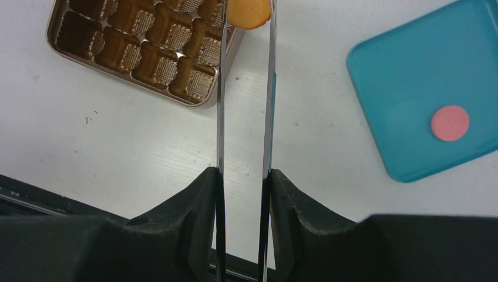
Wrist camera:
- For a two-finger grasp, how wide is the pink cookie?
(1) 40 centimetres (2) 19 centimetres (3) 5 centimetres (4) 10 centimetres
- 3
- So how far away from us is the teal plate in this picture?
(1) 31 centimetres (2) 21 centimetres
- 1
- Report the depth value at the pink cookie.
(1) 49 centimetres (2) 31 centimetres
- 2
